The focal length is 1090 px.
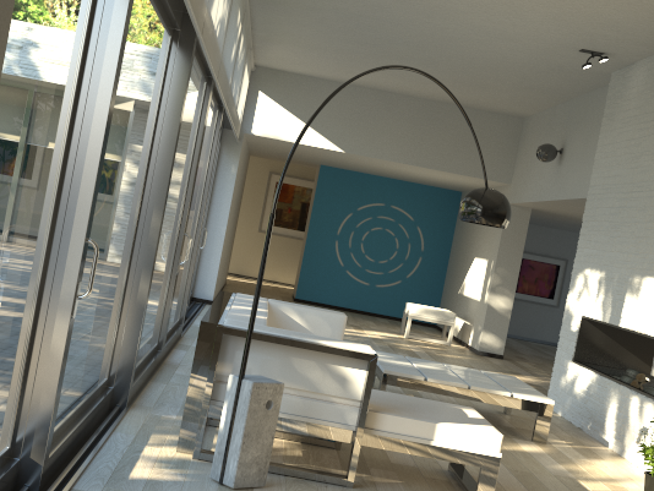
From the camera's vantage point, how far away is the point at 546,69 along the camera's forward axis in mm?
10206

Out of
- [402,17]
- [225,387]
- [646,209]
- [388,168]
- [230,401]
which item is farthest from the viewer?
[388,168]

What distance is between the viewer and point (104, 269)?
505 cm

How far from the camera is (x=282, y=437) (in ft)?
19.6

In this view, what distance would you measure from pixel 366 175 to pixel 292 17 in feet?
23.8

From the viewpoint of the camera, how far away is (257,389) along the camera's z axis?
15.4ft

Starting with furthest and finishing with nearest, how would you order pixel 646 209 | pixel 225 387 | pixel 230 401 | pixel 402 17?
pixel 402 17 → pixel 646 209 → pixel 225 387 → pixel 230 401

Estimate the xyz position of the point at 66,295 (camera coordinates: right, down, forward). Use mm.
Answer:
(-982, 189, 4070)

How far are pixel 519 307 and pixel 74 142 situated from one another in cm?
1503

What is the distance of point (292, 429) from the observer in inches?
205

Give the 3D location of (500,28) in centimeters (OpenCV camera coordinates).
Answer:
(140, -175, 884)

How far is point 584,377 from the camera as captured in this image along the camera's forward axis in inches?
350

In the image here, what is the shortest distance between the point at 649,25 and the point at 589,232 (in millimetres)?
2250

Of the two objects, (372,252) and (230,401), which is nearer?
(230,401)

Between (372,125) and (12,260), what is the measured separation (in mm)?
10392

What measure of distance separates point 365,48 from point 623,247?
363 centimetres

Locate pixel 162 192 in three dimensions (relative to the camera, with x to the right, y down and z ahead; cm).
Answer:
(-91, -29, 594)

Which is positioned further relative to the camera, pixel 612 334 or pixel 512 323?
pixel 512 323

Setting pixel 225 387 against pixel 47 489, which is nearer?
pixel 47 489

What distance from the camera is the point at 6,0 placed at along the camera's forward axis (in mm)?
2075

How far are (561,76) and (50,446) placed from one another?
24.5 feet

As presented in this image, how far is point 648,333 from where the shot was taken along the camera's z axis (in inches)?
303

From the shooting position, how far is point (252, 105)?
13.6 metres
